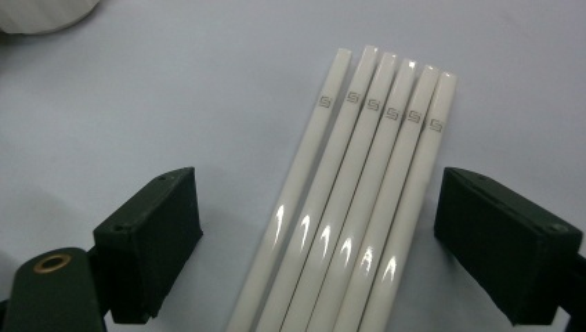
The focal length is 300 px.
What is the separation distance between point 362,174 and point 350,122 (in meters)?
0.02

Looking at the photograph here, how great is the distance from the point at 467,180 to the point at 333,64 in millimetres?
75

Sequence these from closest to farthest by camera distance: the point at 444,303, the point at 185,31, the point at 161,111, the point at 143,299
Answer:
1. the point at 143,299
2. the point at 444,303
3. the point at 161,111
4. the point at 185,31

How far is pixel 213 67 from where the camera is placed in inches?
5.32

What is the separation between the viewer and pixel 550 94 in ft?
0.42

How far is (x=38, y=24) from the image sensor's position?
0.14 metres

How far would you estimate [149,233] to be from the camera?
6.4 centimetres

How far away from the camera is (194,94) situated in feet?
0.42

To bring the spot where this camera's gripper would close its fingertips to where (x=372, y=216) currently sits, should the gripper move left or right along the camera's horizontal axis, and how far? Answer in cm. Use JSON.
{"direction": "right", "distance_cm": 1.7}

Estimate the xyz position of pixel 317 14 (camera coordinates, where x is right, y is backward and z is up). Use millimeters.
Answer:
(13, -151, 76)

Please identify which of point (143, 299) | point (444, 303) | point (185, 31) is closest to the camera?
point (143, 299)

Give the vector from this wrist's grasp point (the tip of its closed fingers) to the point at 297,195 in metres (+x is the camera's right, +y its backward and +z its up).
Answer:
(-0.007, 0.010, -0.004)

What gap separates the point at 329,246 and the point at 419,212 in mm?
33

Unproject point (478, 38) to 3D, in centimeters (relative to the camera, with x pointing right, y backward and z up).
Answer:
(8.9, -14.3, 6.1)

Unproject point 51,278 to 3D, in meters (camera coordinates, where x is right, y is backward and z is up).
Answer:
(-0.043, -0.053, -0.020)

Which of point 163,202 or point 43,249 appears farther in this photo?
point 43,249

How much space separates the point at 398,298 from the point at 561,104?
0.11 metres

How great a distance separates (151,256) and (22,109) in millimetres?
111

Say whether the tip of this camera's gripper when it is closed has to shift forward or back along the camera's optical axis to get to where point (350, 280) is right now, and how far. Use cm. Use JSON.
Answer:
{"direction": "back", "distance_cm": 2.2}

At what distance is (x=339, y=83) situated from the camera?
0.12 meters

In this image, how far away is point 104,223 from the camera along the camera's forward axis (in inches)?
2.40

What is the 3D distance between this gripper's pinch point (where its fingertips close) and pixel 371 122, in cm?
3.1

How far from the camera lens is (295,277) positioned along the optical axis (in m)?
0.09

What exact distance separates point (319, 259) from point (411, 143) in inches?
2.14

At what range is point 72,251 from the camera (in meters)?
0.06

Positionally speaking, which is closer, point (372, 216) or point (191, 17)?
point (372, 216)
